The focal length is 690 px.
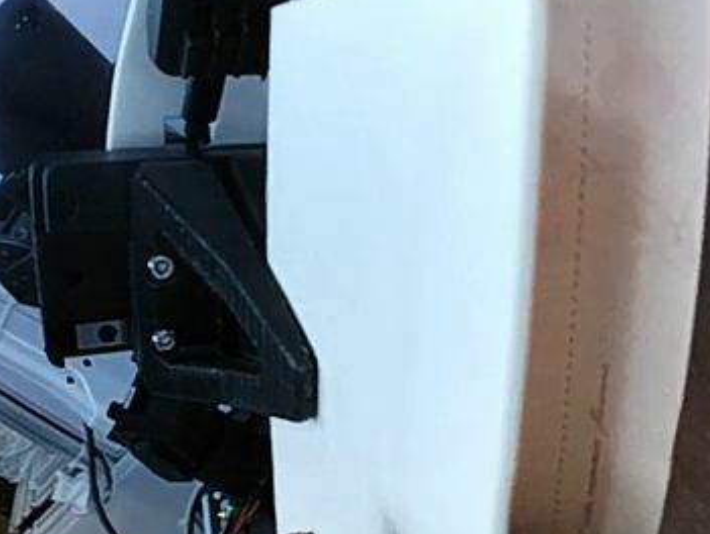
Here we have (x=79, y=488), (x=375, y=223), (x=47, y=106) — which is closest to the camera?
(x=375, y=223)

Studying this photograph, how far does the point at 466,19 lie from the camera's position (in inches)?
2.71

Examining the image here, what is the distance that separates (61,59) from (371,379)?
0.627ft

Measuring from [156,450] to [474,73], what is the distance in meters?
0.472

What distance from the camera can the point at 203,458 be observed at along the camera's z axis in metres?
0.519

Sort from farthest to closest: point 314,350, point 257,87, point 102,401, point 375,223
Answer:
point 102,401 → point 257,87 → point 314,350 → point 375,223

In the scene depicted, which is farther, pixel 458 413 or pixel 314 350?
pixel 314 350

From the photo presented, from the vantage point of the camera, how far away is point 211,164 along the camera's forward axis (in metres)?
0.186

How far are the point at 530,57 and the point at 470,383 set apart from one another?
3.6 cm

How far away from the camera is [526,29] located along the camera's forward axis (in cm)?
5.8

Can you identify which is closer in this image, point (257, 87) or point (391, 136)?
point (391, 136)

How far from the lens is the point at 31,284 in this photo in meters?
0.304

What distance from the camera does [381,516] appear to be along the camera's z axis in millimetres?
108

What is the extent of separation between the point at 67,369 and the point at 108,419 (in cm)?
5.7

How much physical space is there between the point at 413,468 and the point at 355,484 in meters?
0.030

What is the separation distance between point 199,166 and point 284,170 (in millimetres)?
46

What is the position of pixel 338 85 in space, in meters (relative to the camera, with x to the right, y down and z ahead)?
(-0.003, -0.029, 0.109)

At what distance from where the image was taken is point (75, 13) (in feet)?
1.803

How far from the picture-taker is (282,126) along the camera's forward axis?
0.459 ft

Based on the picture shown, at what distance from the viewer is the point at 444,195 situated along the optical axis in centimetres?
7.8

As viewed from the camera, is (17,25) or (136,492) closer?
(17,25)

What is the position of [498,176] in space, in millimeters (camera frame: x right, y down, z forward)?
(14, -9, 66)

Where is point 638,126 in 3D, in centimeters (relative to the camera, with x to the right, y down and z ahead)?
(3.1, -1.5, 7.0)
